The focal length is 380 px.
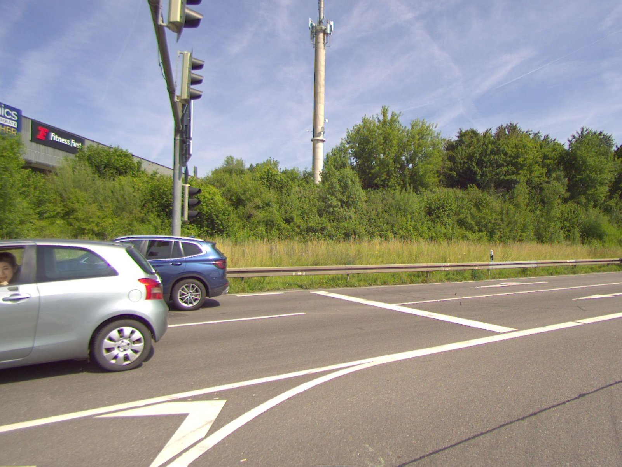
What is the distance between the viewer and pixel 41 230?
23998 millimetres

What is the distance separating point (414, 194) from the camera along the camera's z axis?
42013 mm

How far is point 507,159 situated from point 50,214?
47.1 metres

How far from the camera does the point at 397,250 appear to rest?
69.0 ft

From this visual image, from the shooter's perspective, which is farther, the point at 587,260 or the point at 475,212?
the point at 475,212

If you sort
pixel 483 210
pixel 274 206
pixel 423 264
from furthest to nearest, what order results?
pixel 483 210
pixel 274 206
pixel 423 264

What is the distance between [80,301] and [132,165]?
94.0 feet

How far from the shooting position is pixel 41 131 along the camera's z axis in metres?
43.4

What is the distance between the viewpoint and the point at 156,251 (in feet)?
16.6

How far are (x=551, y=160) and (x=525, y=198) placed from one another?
11120mm

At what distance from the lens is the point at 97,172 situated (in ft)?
97.2

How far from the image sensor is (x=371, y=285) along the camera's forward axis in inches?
546

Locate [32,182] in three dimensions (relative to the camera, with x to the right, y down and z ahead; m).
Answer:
(-16.93, -2.98, 24.68)

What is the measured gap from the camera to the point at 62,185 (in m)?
26.6

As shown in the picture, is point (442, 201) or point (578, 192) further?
point (578, 192)

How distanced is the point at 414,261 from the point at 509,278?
4.71m

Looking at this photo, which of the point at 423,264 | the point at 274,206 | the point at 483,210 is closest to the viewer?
the point at 423,264

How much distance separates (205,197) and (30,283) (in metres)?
24.6

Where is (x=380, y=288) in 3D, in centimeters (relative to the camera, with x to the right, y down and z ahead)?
(238, 181, 1289)

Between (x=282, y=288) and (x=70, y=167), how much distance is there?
21.7m

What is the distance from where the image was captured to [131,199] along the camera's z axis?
27.3m

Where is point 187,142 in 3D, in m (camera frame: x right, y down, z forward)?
(-3.82, -2.73, 12.30)

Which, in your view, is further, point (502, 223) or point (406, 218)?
point (502, 223)
